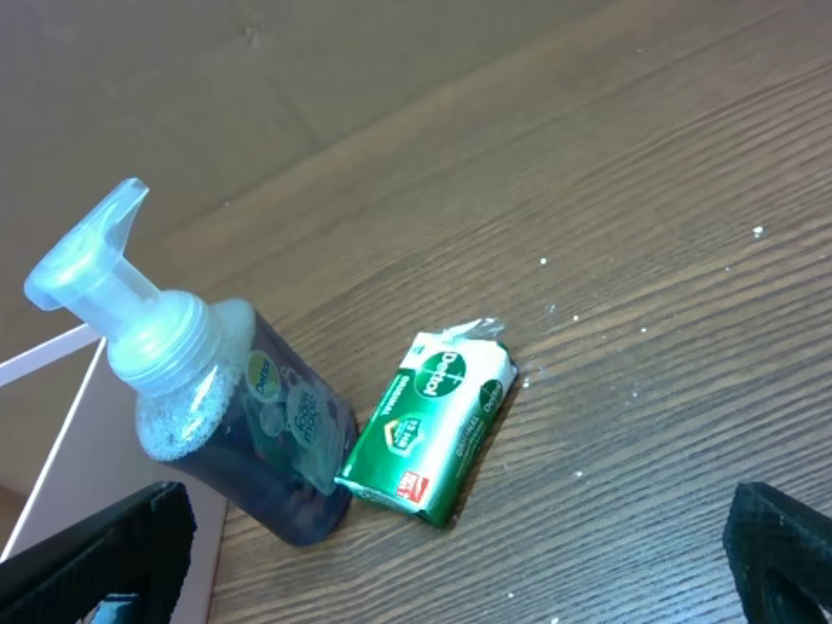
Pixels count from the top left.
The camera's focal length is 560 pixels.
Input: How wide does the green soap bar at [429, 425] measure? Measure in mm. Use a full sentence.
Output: For the green soap bar at [429, 425], the width is 55 millimeters.
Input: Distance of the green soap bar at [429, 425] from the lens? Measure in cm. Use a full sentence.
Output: The estimated depth of the green soap bar at [429, 425] from the camera is 25.4 centimeters.
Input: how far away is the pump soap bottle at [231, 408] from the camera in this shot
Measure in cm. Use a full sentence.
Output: The range from the camera to the pump soap bottle at [231, 408] is 21.9 centimeters.
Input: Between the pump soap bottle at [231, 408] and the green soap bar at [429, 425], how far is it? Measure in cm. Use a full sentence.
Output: A straight line from the green soap bar at [429, 425] to the pump soap bottle at [231, 408] would be 8.5 centimeters long.
